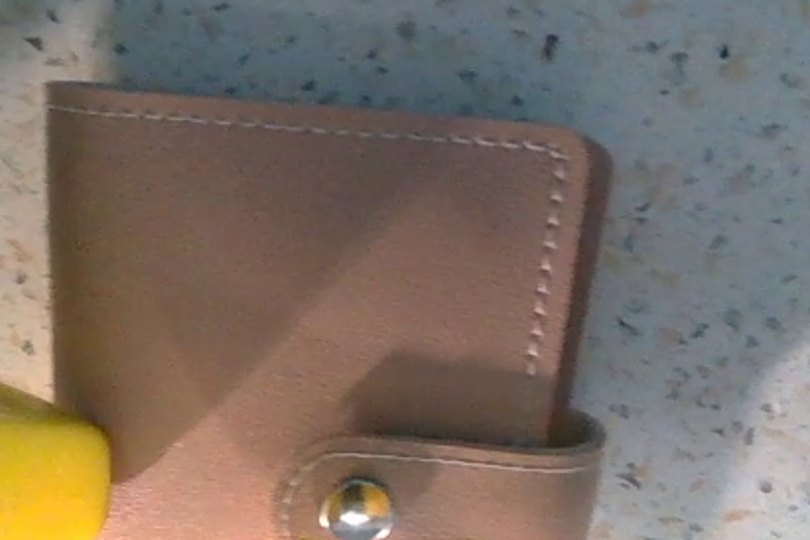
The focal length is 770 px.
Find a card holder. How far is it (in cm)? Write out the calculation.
Position in the image: (296, 267)
Endpoints: (88, 418), (600, 429)
Span in pixels = √((600 − 88)² + (429 − 418)²) = 512 px
Actual span ≈ 7.3 cm
Depth = focal length × actual span / span in pixels = 770 × 7.3 / 512 = 11.0 cm
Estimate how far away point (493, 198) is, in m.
0.097
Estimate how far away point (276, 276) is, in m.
0.101
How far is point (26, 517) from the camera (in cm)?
9.0
